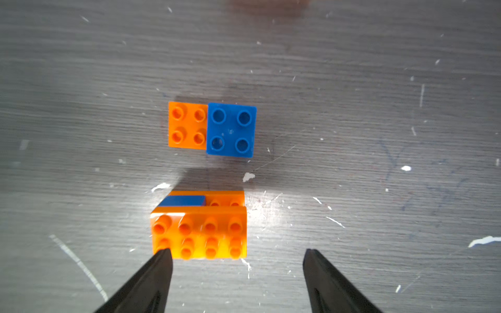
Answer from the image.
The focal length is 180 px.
**Question:** What's the left-right separation from the fingertips to the oblong orange brick at column 199, row 233? [centimeters]
**Answer:** Left by 3.0 cm.

**Question:** remaining TCP advance to the oblong orange brick at column 199, row 233? [centimeters]
**Answer:** About 2.2 cm.

**Question:** How far sideways, vertically and forward or back is the blue square brick at column 231, row 130 from the tool tip? [centimeters]
**Answer:** Left by 0.8 cm, then up by 5.1 cm, then forward by 4.6 cm.

**Question:** How far ahead of your fingertips is the orange square brick at column 187, row 126, counting only the way the gripper faces? [centimeters]
**Answer:** About 6.3 cm.

**Question:** left or right to line up w/ the orange square brick at column 187, row 126?
**Answer:** Left.

